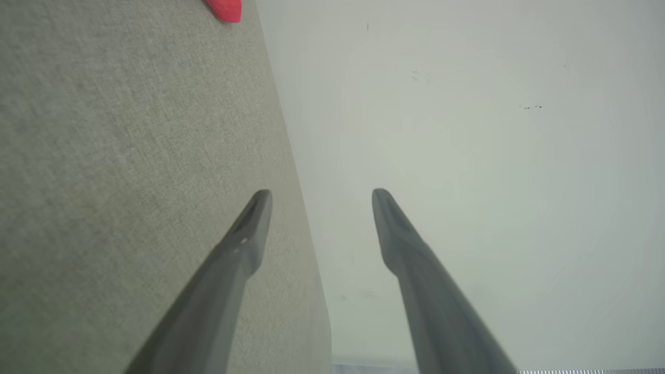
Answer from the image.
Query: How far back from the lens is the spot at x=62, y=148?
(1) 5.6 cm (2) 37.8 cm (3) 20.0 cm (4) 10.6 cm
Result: 4
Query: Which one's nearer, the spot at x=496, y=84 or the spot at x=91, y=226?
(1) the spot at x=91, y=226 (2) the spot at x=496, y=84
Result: 1
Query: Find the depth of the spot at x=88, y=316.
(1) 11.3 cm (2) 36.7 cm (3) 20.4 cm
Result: 1
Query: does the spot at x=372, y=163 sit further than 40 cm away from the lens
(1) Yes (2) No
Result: 1
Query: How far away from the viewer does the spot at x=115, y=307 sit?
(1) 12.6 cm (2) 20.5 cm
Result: 1
